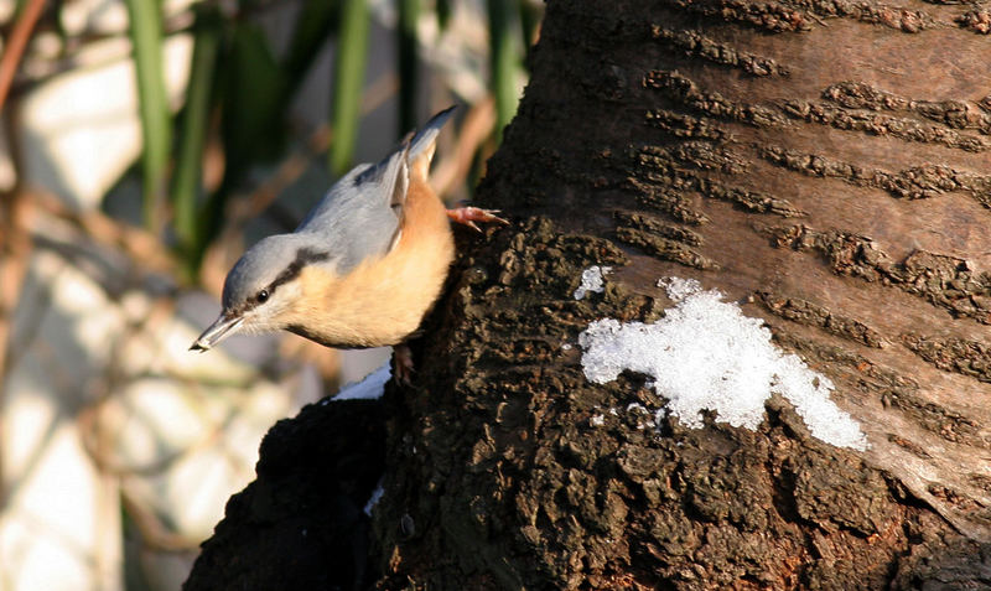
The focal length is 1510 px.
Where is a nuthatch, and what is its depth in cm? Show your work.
Location: (351, 258)
Edges: (195, 350), (437, 198)
Size in pixels = √((437 - 195)² + (350 - 198)²) = 286 px
Physical size ≈ 11.3 cm
Depth = focal length × physical size / size in pixels = 1510 × 11.3 / 286 = 59.7 cm
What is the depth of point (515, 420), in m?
0.484
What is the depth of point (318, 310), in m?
0.596
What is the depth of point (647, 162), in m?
0.499
